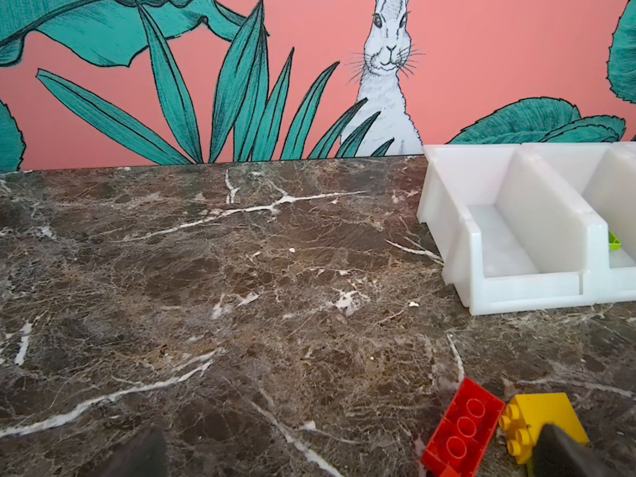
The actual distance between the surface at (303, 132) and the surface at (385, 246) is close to 22.4 cm.
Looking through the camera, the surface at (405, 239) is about 41.9 cm away.
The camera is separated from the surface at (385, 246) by 41.0 cm.
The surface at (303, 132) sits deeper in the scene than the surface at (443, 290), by 18.1 cm.
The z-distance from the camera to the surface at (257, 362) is 31.3 cm.
